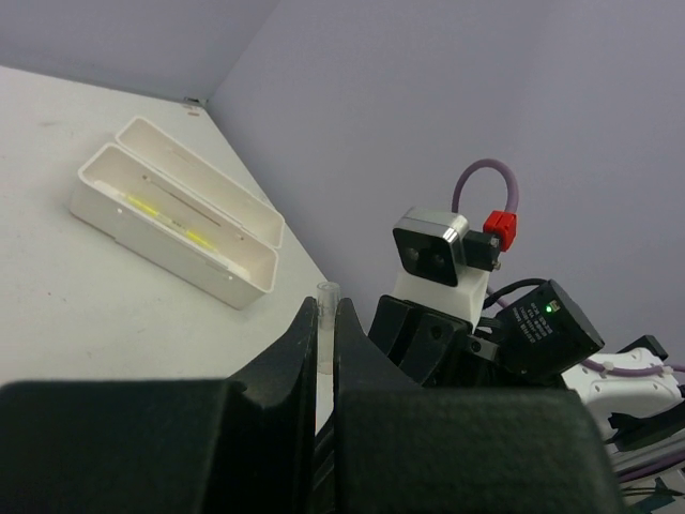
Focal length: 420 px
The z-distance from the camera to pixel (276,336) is 61.8 centimetres.
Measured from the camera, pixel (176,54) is 77.8 centimetres away.
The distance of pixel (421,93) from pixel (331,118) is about 18.3 centimetres.
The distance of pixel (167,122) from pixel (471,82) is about 54.0 centimetres.
